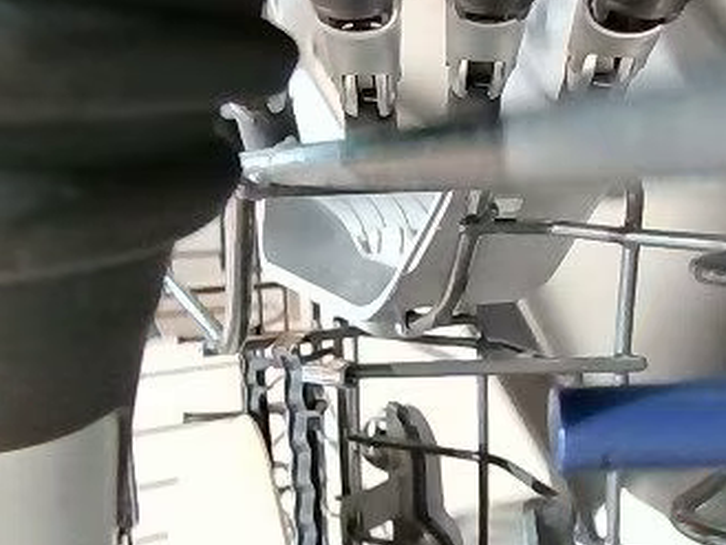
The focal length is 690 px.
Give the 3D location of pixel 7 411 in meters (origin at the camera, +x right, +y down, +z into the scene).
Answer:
(-0.034, 0.014, 0.068)

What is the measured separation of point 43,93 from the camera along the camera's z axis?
5.0 cm

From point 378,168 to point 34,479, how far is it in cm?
7.5

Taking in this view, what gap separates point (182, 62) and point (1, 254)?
0.065 ft

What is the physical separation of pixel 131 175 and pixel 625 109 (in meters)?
0.06

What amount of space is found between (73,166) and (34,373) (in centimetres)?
2.3

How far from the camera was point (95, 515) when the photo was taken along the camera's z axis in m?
0.08

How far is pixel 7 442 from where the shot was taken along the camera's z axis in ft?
0.23

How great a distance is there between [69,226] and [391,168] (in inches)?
2.91

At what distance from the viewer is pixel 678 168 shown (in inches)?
3.24

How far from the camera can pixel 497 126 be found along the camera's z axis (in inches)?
3.70

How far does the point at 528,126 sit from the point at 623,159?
0.01 meters

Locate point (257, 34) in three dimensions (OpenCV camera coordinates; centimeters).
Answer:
(-0.8, -1.9, 6.0)

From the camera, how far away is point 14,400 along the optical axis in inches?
2.65

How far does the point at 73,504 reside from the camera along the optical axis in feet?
0.26

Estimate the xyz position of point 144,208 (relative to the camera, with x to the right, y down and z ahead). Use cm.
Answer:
(-1.7, -0.5, 5.7)

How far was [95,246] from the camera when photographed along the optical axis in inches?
2.21

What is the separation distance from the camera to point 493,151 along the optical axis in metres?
0.09
